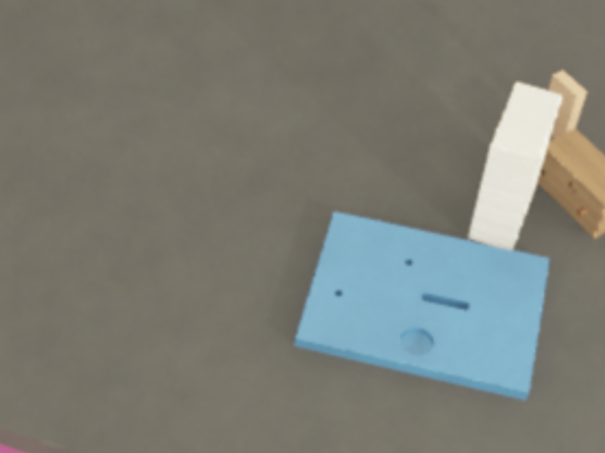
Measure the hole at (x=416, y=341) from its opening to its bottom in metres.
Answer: 0.006
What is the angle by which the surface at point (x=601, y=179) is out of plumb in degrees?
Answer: 90
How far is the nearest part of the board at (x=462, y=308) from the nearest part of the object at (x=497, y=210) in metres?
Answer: 0.006
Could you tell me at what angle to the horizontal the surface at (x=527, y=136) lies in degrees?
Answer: 0
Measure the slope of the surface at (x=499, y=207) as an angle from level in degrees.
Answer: 90
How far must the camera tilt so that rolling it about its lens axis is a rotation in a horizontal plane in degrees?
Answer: 39
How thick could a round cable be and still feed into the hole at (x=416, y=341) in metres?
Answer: 0.024
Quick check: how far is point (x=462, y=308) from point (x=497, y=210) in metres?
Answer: 0.076
